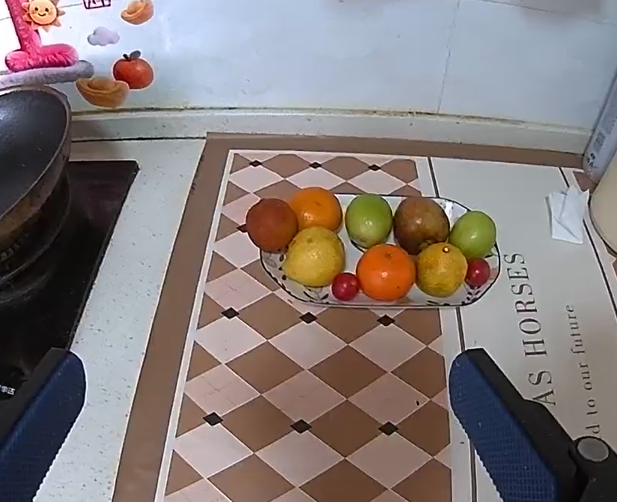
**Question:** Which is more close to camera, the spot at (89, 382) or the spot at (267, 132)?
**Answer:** That's the spot at (89, 382).

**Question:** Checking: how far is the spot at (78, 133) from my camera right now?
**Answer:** Close to 66.0 centimetres.

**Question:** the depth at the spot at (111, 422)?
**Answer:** Depth: 40.3 centimetres.

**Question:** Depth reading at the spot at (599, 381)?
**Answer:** Roughly 43.3 centimetres.

